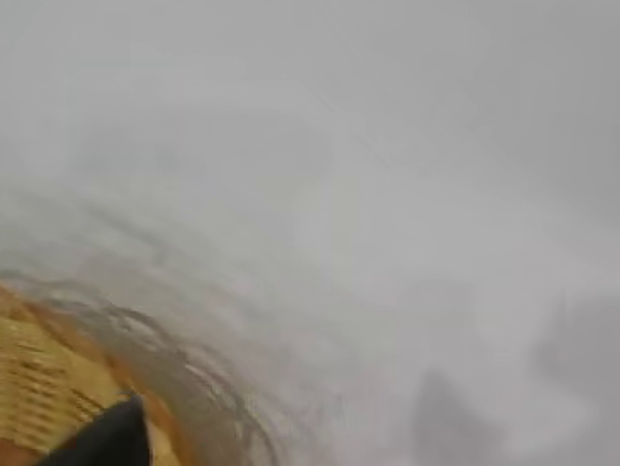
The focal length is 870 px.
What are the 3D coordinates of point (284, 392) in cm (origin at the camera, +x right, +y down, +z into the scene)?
(-0.8, 4.8, 26.5)

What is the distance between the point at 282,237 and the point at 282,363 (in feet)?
0.130

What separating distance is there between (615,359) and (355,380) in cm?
7.5

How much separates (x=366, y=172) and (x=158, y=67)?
9.1cm

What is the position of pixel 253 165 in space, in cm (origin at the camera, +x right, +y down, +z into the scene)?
(-1.8, -2.2, 28.9)

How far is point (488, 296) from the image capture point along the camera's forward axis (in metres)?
0.246

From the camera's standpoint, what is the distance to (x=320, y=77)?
0.287 metres

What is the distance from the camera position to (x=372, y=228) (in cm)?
26.6

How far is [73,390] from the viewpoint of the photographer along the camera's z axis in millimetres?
274

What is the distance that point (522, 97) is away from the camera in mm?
256

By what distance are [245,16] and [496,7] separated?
8.8 cm

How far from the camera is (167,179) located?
0.301m

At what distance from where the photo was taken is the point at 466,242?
0.253 metres

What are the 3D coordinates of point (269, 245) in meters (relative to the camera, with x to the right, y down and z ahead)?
(-0.013, 0.004, 0.279)

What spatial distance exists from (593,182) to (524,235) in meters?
0.025

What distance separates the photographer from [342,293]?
26.5 cm

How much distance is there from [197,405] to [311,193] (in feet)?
0.245

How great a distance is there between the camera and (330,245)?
0.887 ft
